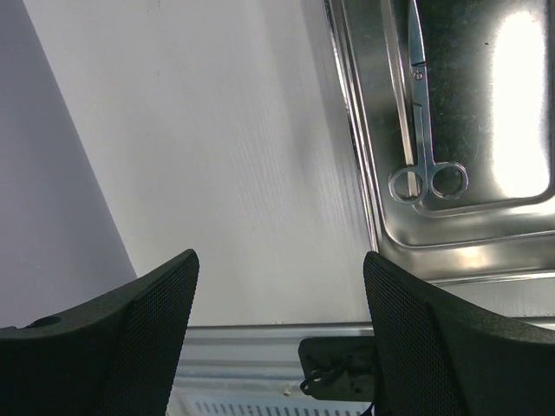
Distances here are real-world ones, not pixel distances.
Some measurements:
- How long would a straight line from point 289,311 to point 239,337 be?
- Somewhere around 6.8 centimetres.
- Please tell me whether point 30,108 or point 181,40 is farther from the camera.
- Point 30,108 is farther.
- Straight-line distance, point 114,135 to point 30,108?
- They're about 8.9 centimetres apart.
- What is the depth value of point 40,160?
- Point 40,160 sits about 32.0 centimetres away.
